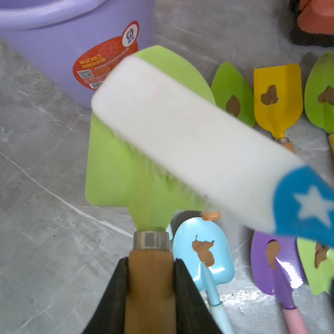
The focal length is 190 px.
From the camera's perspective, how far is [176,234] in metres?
0.24

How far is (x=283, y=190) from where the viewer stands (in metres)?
0.07

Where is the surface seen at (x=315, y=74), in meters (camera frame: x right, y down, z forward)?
(0.211, -0.125, 0.289)

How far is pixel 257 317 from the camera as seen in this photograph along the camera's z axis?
9.80 inches

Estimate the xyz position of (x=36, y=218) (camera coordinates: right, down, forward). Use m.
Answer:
(-0.196, 0.071, 0.262)

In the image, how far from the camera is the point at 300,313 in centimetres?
23.9

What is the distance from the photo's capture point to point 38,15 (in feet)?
0.38

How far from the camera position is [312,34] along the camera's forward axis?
28.7 centimetres

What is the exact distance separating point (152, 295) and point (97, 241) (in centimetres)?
21.3

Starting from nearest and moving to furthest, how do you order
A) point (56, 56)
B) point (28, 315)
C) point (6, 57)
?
point (56, 56) < point (28, 315) < point (6, 57)

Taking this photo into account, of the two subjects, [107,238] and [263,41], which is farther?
[263,41]

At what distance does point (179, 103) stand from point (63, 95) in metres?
0.29

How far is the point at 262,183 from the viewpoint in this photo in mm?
74

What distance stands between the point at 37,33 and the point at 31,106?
199mm

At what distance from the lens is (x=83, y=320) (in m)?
0.24

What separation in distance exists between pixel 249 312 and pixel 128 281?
0.800 ft

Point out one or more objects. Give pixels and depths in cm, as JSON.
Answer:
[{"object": "lime-green hand trowel", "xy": [112, 173], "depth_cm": 9.5}, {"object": "bucket", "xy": [45, 54], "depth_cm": 16.0}, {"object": "light-blue trowel", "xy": [204, 252], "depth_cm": 25.5}]

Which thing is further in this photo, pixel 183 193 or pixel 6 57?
pixel 6 57
